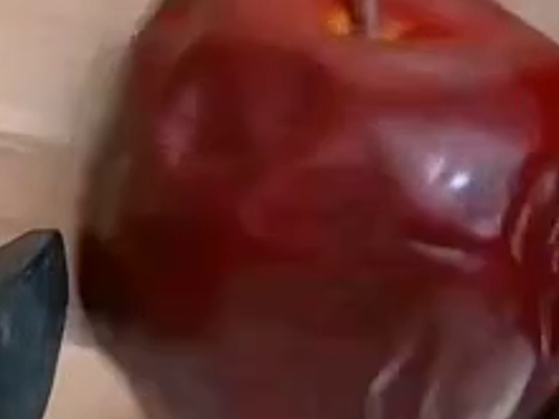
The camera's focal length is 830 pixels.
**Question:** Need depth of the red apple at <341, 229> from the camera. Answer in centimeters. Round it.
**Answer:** approximately 9cm

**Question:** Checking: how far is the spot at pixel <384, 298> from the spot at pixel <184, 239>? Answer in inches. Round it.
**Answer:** approximately 1in

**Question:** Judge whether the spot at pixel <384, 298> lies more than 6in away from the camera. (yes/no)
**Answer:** no

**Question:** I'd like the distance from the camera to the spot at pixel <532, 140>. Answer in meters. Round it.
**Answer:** approximately 0.10m

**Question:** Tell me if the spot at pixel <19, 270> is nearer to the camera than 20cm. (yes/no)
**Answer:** yes

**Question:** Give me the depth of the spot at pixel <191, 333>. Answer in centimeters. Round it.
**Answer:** approximately 10cm

